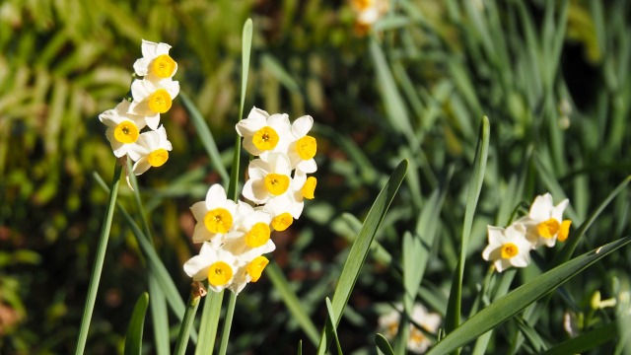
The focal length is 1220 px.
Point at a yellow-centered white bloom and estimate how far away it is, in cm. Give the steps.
Pixel: (213, 216)
Edges: (207, 241), (221, 185)
Apparent size = √((221 − 207)² + (241 − 185)²) = 58 px
Actual size ≈ 3.2 cm
Depth = focal length × actual size / apparent size = 1220 × 3.2 / 58 = 67.3 cm
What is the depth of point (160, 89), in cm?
70.1
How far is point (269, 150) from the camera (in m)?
0.717
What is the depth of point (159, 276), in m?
0.832
